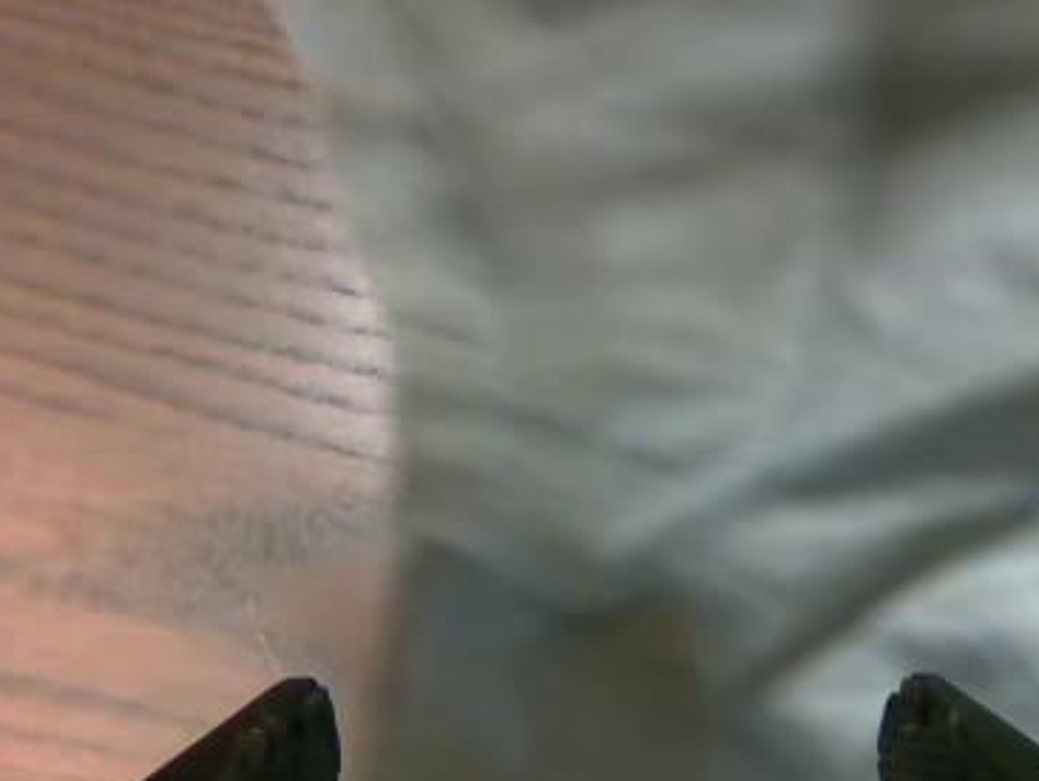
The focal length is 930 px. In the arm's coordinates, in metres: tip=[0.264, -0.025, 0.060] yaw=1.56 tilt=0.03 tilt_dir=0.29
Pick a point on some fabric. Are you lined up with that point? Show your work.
Fabric: pixel (929, 211)
Going straight down, the gripper lands at: (605, 399)
Gap right in the picture ~ 0.050 m
Gap up in the picture ~ 0.034 m
Picture right, in the arm's axes = (cos(yaw), sin(yaw)) = (cos(1.56), sin(1.56)) = (0.011, 1.000)
Picture up, in the arm's axes = (-sin(yaw), cos(yaw)) = (-1.000, 0.011)
Move = gap right * picture right + gap up * picture up = 0.050 * (0.011, 1.000) + 0.034 * (-1.000, 0.011) = (-0.033, 0.050) m
Goal = tip + move = (0.264, -0.025) + (-0.033, 0.050) = (0.231, 0.025) m
Distance to move = sqrt((-0.033)**2 + 0.050**2) = 0.060 m
Lined up (within 0.02 m)? 0.060 >= 0.02, so no
